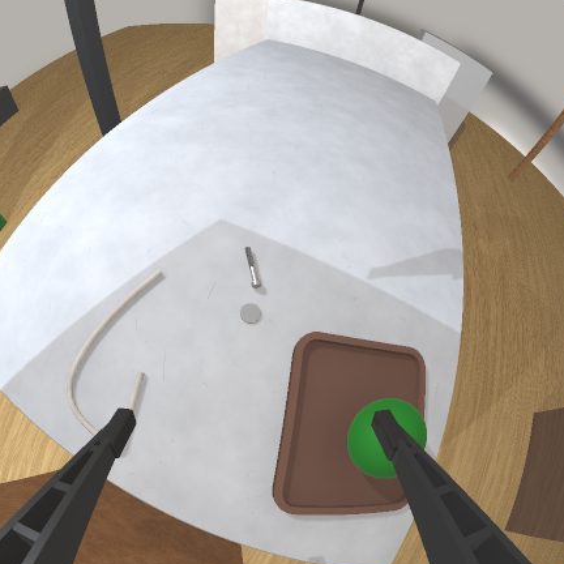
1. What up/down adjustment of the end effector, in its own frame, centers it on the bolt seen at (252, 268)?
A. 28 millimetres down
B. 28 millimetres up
B. 28 millimetres up
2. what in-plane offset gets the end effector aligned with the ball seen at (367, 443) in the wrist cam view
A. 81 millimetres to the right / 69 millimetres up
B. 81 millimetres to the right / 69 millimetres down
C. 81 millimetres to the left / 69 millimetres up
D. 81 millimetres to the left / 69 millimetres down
B. 81 millimetres to the right / 69 millimetres down
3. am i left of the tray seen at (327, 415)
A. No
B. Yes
B. Yes
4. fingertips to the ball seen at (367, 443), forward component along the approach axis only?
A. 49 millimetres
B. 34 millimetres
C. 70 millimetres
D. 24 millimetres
A. 49 millimetres
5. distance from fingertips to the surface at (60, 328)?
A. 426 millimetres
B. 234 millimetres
B. 234 millimetres
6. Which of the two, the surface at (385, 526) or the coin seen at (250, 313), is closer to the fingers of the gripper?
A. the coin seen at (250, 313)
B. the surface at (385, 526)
A. the coin seen at (250, 313)
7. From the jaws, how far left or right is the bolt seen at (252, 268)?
2 millimetres to the left
